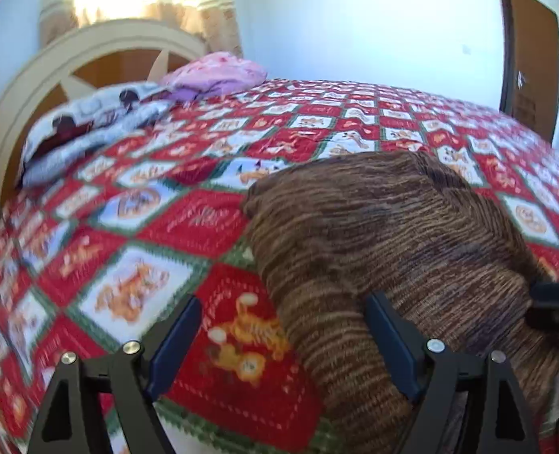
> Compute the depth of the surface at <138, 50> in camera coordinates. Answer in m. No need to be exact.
0.82
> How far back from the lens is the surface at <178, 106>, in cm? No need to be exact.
82
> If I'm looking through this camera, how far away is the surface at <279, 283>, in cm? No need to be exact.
11
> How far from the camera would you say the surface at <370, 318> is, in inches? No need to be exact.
4
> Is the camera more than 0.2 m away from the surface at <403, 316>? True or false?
false
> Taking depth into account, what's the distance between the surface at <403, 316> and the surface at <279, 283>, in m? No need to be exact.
0.06
